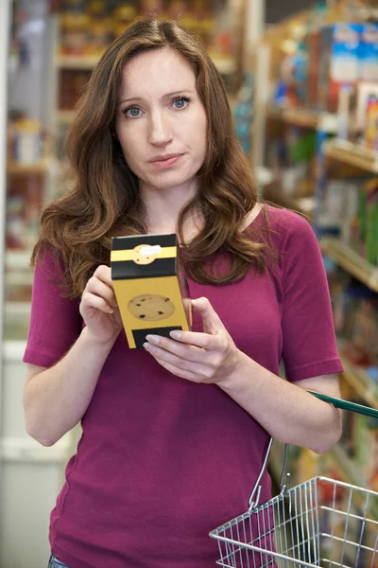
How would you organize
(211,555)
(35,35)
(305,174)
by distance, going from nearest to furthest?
(211,555) → (35,35) → (305,174)

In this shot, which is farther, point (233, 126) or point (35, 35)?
point (35, 35)

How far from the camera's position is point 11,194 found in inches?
144

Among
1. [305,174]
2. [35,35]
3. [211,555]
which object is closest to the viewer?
[211,555]

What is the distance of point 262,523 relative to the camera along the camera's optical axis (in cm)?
154

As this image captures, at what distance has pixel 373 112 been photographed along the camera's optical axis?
3.27 meters

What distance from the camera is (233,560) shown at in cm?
137

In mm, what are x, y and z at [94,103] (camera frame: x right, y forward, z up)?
(-168, 1646, 319)

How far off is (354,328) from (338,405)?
2.55m

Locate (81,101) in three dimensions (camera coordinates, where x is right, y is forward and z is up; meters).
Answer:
(-0.20, 1.71, 0.34)

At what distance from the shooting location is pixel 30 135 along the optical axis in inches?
153

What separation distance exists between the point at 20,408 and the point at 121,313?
233 centimetres

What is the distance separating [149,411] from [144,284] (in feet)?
1.19

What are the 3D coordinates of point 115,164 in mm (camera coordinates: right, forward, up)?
(-137, 1737, 224)

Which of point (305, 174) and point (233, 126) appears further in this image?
point (305, 174)

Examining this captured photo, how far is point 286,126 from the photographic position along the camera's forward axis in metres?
6.19

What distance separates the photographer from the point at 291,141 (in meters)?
5.65

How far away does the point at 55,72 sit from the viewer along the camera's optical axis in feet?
14.6

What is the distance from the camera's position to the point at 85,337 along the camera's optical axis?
1.49m

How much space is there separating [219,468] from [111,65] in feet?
2.35

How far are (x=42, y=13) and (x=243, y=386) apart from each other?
9.59 feet

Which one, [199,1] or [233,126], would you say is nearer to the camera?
[233,126]

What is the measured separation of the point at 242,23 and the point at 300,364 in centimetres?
590
